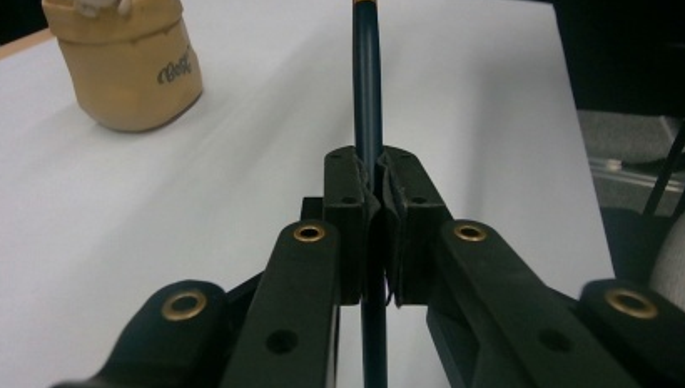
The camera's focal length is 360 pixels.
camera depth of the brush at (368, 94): 9.6 cm
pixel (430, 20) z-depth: 39.4 cm
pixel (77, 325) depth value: 14.8 cm
